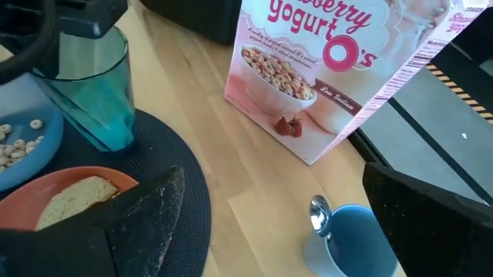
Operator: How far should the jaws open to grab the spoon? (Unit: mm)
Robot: around 19 mm
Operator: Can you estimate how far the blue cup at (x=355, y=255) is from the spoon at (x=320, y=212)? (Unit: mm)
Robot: around 88 mm
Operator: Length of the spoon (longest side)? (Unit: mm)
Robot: around 39 mm
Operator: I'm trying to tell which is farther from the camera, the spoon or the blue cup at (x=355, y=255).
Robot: the blue cup
